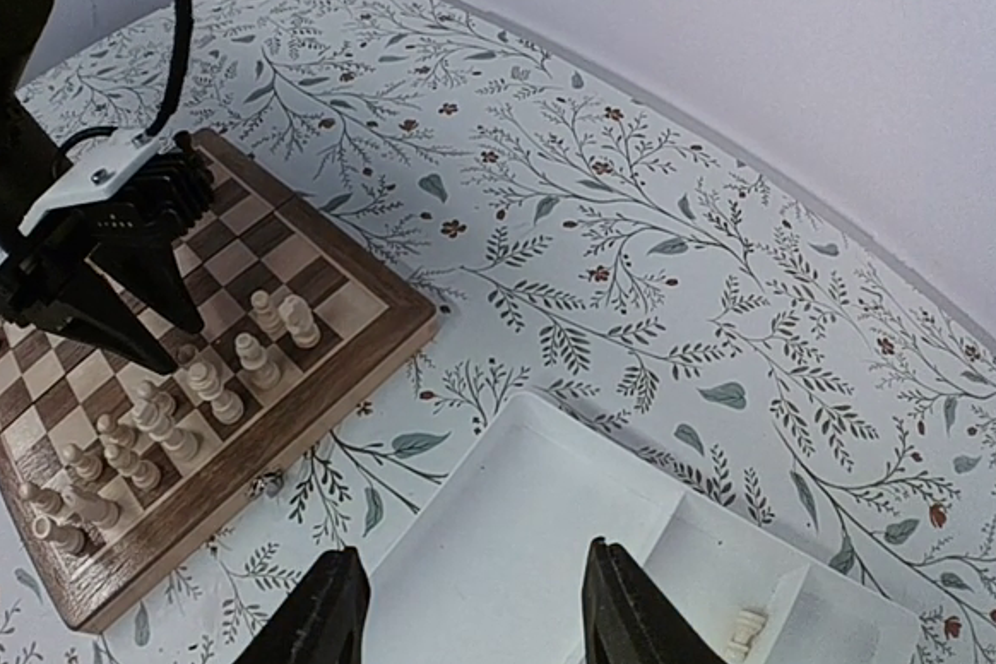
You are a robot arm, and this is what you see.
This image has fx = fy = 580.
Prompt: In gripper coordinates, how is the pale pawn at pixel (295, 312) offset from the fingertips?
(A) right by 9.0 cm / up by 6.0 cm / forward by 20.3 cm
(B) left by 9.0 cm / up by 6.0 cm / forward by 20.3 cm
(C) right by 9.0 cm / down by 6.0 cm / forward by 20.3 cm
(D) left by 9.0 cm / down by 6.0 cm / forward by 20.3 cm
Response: (D)

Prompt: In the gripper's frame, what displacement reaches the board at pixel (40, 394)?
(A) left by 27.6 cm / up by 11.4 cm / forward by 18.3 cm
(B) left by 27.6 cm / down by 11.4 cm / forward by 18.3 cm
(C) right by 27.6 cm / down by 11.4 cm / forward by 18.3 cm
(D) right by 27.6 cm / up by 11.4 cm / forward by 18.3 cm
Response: (B)

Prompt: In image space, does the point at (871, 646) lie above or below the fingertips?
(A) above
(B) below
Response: (B)

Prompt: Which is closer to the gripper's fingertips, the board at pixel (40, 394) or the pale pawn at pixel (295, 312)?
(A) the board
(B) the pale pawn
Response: (B)

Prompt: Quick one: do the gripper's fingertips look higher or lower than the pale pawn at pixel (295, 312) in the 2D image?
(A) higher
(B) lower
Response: (B)

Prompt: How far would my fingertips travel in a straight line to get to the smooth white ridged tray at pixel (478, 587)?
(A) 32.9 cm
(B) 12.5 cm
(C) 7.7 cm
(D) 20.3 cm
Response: (D)

